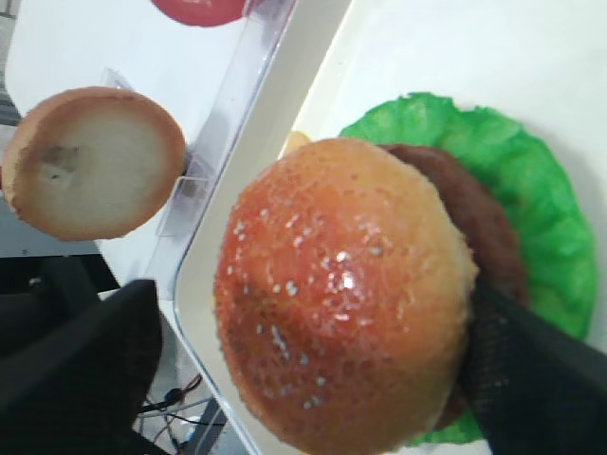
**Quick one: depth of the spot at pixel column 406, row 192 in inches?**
Approximately 4.1 inches.

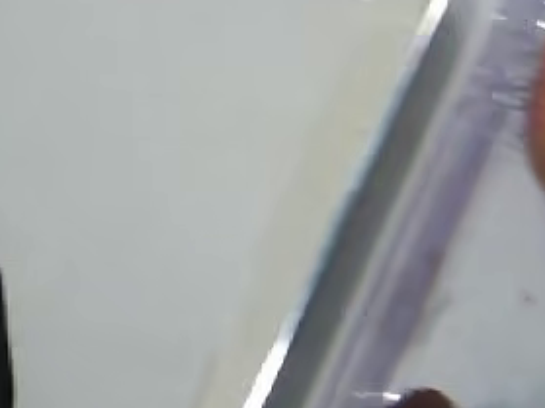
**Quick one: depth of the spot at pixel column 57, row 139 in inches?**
Approximately 14.6 inches.

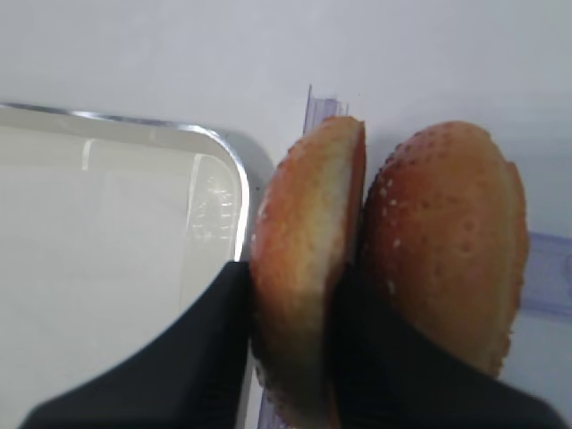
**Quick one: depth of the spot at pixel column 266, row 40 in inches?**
Approximately 8.2 inches.

